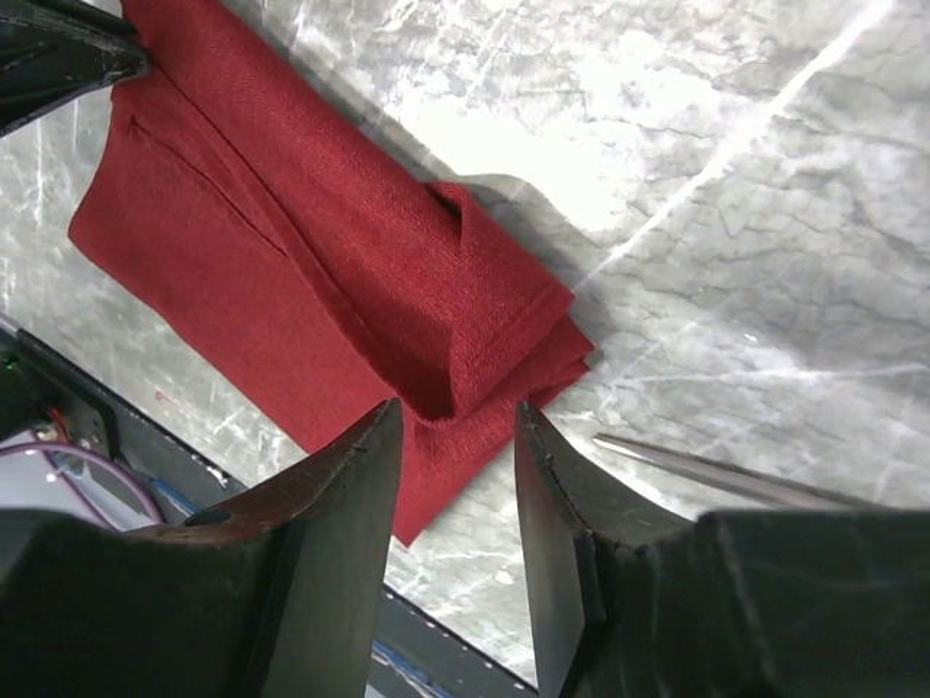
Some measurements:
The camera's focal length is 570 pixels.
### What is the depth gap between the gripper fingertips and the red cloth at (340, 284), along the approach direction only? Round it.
9 cm

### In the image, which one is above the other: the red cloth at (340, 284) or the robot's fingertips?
the red cloth at (340, 284)

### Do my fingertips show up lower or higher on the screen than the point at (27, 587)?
higher

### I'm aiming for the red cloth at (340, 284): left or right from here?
left

